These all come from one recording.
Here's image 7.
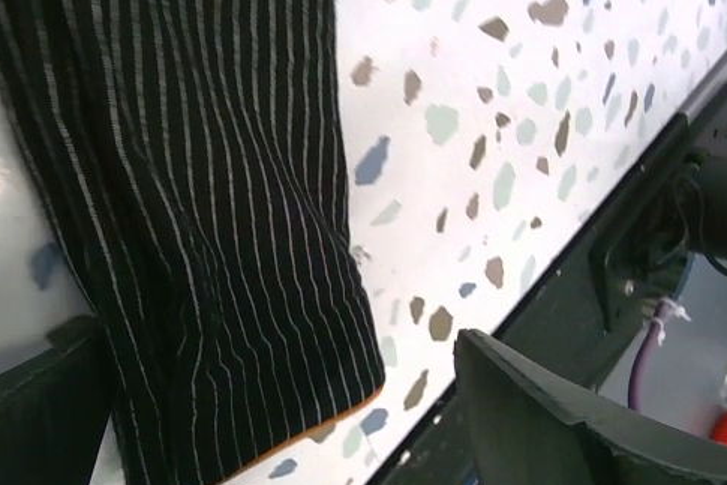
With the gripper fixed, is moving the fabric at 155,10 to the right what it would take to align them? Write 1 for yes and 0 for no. 1
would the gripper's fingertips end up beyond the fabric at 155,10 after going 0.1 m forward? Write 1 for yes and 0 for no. 1
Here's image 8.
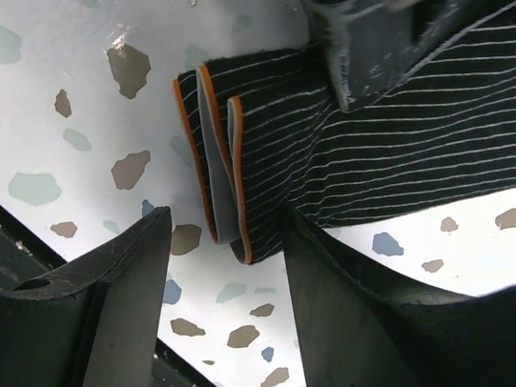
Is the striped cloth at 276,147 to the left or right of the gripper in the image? right
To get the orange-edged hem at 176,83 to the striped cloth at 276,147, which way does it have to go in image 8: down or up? down
